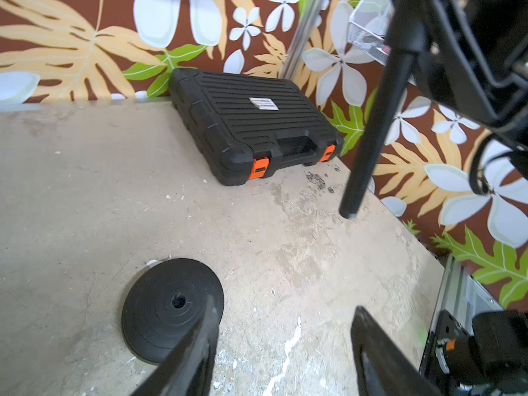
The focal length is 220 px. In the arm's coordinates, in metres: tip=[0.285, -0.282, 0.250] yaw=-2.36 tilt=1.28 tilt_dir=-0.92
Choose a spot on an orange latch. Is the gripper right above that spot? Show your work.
Orange latch: at (260, 164)
Spot straight below the gripper: (202, 389)
Offset right in the image ≈ 0.016 m
Offset up in the image ≈ 0.307 m
Image right, in the arm's axes = (cos(yaw), sin(yaw)) = (cos(-2.36), sin(-2.36)) = (-0.710, -0.704)
Image up, in the arm's axes = (-sin(yaw), cos(yaw)) = (0.704, -0.710)
Move = offset right × image right + offset up × image up = 0.016 × (-0.710, -0.704) + 0.307 × (0.704, -0.710) = (0.205, -0.229) m
New position = tip + move = (0.285, -0.282) + (0.205, -0.229) = (0.490, -0.511) m
Length of the move = √(0.205² + (-0.229)²) = 0.307 m
Lined up (within 0.02 m)? 0.307 ≥ 0.02, so no
